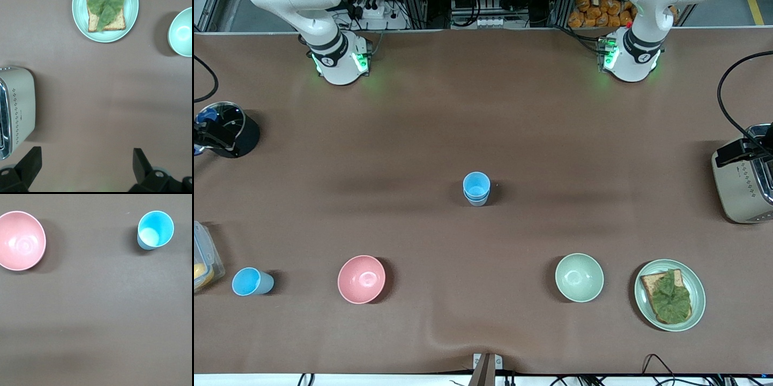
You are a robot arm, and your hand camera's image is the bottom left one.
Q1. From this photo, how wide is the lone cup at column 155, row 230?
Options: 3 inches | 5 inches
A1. 3 inches

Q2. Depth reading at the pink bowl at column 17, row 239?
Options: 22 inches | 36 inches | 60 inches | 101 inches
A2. 22 inches

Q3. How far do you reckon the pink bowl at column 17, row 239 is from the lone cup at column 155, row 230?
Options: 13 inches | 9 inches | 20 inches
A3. 13 inches

